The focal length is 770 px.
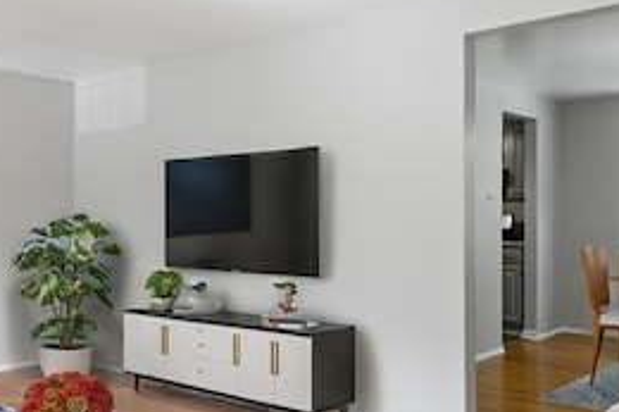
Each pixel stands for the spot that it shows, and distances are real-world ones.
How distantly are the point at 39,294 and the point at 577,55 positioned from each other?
4.44 meters

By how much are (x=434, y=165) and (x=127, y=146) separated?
2.75 meters

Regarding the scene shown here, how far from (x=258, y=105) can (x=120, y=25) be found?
1.02m

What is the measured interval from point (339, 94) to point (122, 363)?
2.81 meters

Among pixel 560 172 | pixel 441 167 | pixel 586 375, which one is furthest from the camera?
pixel 560 172

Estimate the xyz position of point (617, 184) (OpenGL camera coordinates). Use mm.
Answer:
(3075, 231, -7975)

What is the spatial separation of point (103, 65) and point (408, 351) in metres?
3.23

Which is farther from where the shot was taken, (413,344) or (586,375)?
(586,375)

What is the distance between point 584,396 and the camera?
532cm

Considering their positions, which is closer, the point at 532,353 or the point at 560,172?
the point at 532,353

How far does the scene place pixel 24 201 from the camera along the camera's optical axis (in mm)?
5992

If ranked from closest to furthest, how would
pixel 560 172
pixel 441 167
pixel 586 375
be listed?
1. pixel 441 167
2. pixel 586 375
3. pixel 560 172

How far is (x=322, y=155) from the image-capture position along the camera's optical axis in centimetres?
464

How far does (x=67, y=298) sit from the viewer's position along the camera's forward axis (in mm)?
5599

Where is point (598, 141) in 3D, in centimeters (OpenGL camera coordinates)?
(293, 67, -807)

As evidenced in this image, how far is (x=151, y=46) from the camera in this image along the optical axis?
5184 millimetres

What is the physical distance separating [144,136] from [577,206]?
4761 mm

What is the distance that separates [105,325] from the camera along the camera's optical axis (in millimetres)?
6078

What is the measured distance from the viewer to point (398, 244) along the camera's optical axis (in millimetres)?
4311

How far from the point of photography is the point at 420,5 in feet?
13.8

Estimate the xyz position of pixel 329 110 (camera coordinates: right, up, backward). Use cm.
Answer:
(11, 58, -461)

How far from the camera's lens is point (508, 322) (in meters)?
7.78

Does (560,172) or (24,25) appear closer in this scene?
(24,25)
